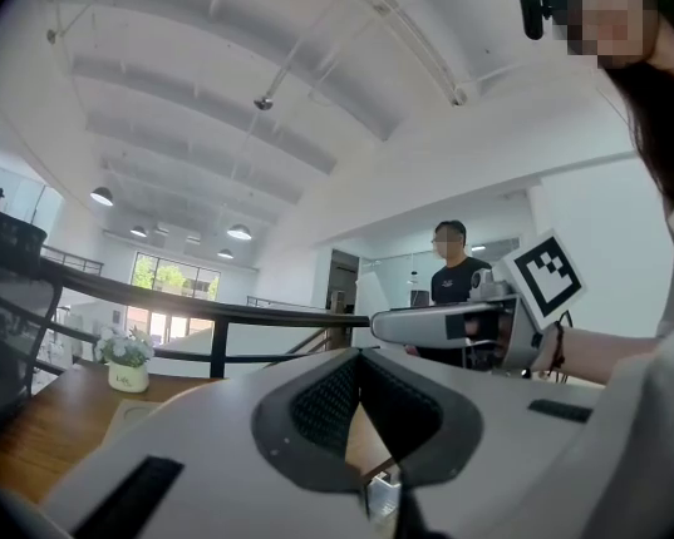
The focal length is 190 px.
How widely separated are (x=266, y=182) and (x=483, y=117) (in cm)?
429.6

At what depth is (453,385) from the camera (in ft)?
0.20

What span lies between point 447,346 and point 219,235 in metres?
6.99

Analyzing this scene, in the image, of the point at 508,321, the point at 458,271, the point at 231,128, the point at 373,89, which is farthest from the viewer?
the point at 231,128

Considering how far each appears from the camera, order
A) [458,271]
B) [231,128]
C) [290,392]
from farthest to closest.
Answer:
[231,128] > [458,271] > [290,392]

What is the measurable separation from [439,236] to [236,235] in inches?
153.76

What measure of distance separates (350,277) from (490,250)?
345.4 centimetres

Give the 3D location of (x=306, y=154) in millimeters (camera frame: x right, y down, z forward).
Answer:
(-601, -2165, 3229)

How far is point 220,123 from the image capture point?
97.97 inches

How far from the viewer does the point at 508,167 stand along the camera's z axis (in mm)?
1137

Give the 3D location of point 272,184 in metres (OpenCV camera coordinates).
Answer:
(-1.551, -2.000, 4.189)

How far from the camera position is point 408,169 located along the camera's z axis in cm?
208.0

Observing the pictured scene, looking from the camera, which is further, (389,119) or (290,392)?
(389,119)

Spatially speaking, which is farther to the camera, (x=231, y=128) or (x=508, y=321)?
(x=231, y=128)

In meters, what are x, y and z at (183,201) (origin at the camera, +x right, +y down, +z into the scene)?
(-4.318, -1.835, 4.383)

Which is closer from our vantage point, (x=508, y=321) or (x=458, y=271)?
(x=508, y=321)

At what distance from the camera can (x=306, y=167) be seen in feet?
11.66

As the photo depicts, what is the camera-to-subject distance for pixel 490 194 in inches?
55.41

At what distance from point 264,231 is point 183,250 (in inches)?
105.30

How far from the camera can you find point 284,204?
187.52 inches

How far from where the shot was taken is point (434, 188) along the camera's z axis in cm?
176.2

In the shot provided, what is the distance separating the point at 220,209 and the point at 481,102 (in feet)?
19.59

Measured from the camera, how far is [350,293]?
515.8cm
